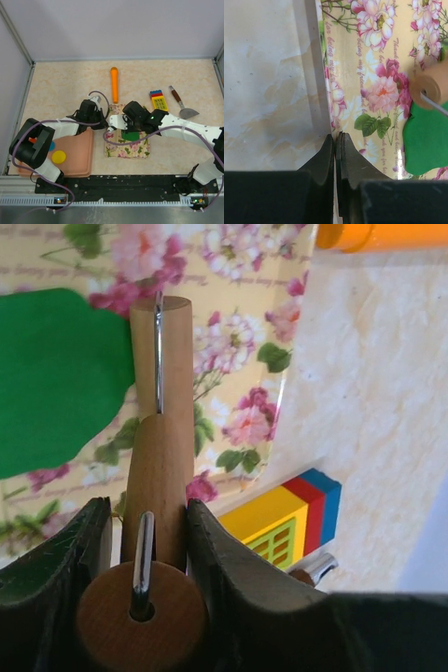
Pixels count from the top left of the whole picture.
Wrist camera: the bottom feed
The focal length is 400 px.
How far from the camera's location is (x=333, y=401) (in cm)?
35.1

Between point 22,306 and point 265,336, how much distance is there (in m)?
0.152

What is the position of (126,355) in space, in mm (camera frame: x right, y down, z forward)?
(-52, -50, 210)

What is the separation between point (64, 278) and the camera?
17.5cm

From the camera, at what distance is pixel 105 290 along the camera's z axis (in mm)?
189

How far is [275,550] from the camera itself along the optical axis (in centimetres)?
33.8

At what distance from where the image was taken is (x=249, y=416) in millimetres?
290

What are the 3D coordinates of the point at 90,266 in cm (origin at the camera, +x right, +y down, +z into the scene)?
(-6.2, -8.5, 18.0)

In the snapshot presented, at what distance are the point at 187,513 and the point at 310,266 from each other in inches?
8.06

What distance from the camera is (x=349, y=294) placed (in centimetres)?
30.4

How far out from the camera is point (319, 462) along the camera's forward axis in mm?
378

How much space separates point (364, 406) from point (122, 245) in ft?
0.873

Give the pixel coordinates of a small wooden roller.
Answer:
[162,355]

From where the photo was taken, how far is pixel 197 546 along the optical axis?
0.100m

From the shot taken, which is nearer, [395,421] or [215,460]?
[215,460]

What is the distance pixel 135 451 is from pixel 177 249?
11.1cm

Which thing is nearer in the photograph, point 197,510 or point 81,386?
point 197,510

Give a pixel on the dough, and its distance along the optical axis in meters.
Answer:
(25, 382), 0.181 meters

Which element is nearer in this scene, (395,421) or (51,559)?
(51,559)
